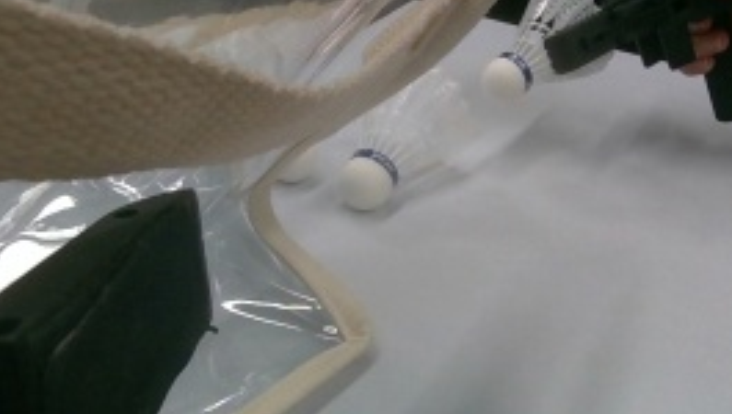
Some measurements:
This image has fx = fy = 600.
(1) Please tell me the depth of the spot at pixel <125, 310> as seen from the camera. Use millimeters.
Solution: 69 millimeters.
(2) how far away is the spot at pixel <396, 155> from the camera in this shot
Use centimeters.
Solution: 30.1 centimeters.
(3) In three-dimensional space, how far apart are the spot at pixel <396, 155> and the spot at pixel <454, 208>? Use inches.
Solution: 1.6 inches.
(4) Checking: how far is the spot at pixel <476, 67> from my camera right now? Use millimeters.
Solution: 489 millimeters.
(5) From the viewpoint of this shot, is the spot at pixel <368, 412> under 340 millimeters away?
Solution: Yes.
